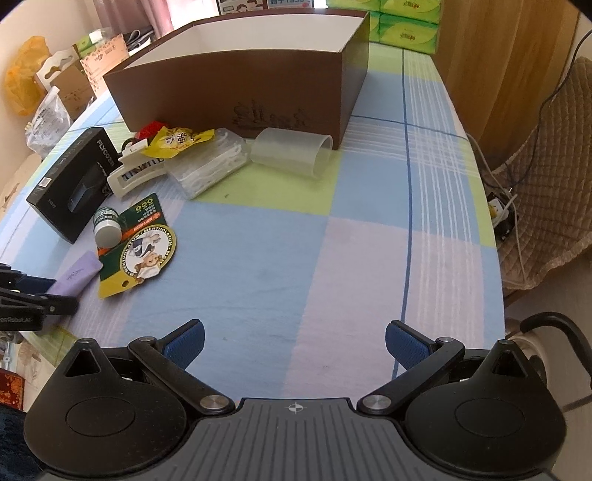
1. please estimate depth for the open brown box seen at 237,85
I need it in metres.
0.249 metres.
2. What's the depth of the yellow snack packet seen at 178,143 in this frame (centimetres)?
26.7 centimetres.
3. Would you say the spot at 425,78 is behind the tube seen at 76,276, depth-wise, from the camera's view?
Yes.
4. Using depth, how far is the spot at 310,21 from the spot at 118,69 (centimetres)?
31.7 centimetres.
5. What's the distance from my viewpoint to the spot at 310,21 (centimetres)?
33.7 centimetres.
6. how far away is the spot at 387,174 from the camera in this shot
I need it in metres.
0.268 metres.
